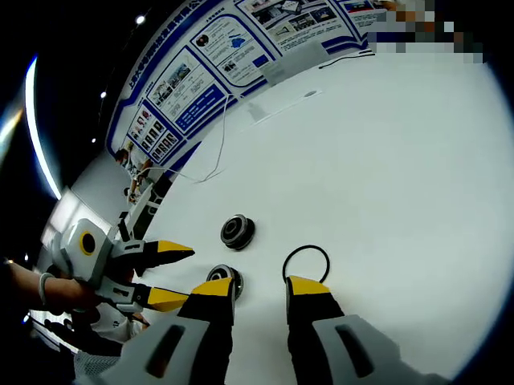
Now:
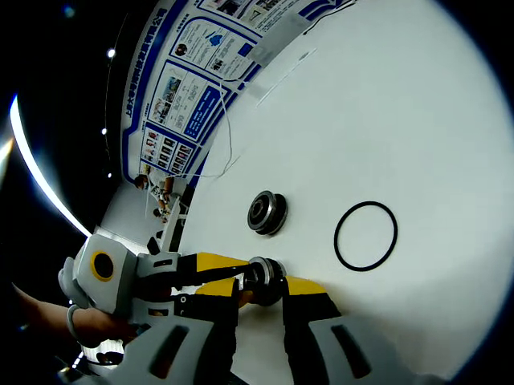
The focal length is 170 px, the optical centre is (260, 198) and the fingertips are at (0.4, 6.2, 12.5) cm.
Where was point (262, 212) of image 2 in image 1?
[234, 231]
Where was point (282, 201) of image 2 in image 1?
[251, 226]
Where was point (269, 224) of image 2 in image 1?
[238, 242]
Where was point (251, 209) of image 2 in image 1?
[225, 226]
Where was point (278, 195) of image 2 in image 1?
[249, 220]
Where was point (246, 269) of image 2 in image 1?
[214, 273]
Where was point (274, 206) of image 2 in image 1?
[244, 229]
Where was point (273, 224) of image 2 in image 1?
[241, 242]
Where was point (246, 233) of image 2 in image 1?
[216, 243]
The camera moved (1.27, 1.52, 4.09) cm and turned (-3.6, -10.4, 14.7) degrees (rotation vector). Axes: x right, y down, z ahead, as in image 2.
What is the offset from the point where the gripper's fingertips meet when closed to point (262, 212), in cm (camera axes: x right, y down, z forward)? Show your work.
Match in image 1: (234, 231)
Lens distortion: small
Without the rotation = (234, 231) rotated by (3.6, 10.4, -14.7) degrees = (273, 221)
Parallax in x = 273 - 262 = 11 px
Pixels from centre = 273 - 260 = 13 px
Depth = (focal length * move right - pixels from centre * move ahead) / parallax = (170 * 1.27 - 13 * 4.09) / 11 = (215.9 - 53.17) / 11 = 162.73 / 11 = 14.8 cm
Right of the camera = (x - centre x) * depth / focal length = (262 - 260) * 14.8 / 170 = 0.2 cm
Down from the camera = (y - centre y) * depth / focal length = (212 - 198) * 14.8 / 170 = 1.2 cm
From the fingertips = (right, down, depth) - fingertips = (0.2, 1.2, 14.8) - (0.4, 6.2, 12.5) = (-0.2, -5.0, 2.3) cm
Between the fingers? no
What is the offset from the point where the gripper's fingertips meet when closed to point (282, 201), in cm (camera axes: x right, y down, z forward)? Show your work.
Match in image 1: (251, 226)
Lens distortion: small
Without the rotation = (251, 226) rotated by (3.6, 10.4, -14.7) degrees = (288, 213)
Parallax in y = 213 - 201 = 12 px
Pixels from centre = 213 - 198 = 15 px
Depth = (focal length * move down - pixels from centre * move ahead) / parallax = (170 * 1.52 - 15 * 4.09) / 12 = (258.4 - 61.35) / 12 = 197.05 / 12 = 16.4 cm
Right of the camera = (x - centre x) * depth / focal length = (282 - 260) * 16.4 / 170 = 2.1 cm
Down from the camera = (y - centre y) * depth / focal length = (201 - 198) * 16.4 / 170 = 0.3 cm
From the fingertips = (right, down, depth) - fingertips = (2.1, 0.3, 16.4) - (0.4, 6.2, 12.5) = (1.7, -5.9, 3.9) cm
Between the fingers? no
